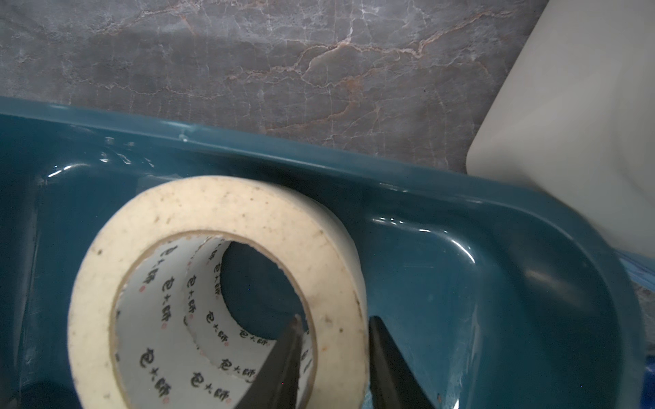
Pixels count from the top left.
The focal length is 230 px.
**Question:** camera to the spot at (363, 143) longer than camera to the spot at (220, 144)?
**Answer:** Yes.

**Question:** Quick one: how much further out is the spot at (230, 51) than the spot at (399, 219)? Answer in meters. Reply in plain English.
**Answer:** The extra depth of the spot at (230, 51) over the spot at (399, 219) is 0.029 metres.

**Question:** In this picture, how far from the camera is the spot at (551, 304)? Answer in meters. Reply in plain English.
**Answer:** The estimated depth of the spot at (551, 304) from the camera is 0.101 metres.

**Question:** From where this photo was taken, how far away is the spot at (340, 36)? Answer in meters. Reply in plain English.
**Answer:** The depth of the spot at (340, 36) is 0.165 metres.

